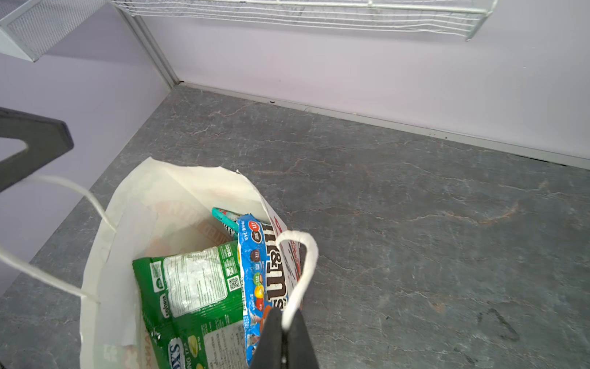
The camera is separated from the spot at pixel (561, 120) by 44.4 centimeters.
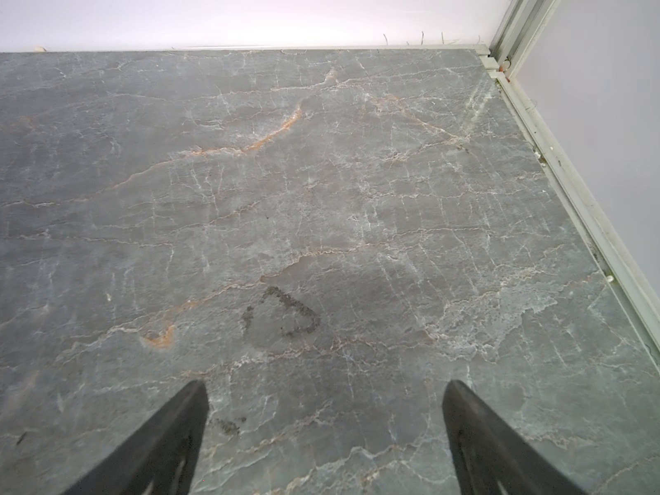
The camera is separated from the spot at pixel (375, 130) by 26.4 centimeters.
